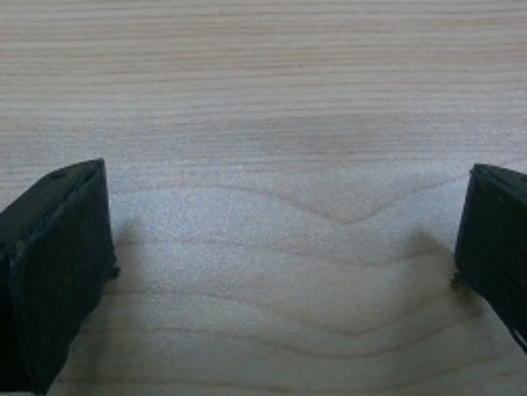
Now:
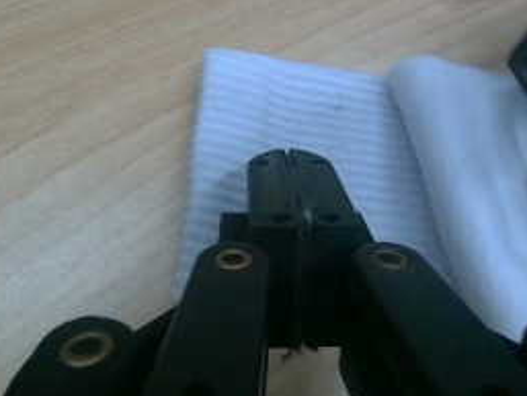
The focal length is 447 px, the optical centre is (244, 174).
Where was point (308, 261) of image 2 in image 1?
moved
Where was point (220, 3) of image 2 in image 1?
out of view
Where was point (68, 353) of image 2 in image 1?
on the gripper
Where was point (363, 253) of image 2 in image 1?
on the gripper
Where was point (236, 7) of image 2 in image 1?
out of view
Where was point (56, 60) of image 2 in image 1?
out of view
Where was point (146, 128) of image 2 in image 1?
out of view
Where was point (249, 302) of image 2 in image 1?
on the gripper
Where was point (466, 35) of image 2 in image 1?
out of view
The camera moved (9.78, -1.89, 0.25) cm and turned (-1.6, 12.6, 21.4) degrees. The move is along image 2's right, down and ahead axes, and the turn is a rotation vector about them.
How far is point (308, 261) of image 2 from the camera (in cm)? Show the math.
Match in image 1: it moved, so can't triangulate
Depth ≈ 7.7 cm
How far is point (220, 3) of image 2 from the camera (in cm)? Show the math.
Match in image 1: out of view, so can't triangulate
Depth ≈ 14.7 cm
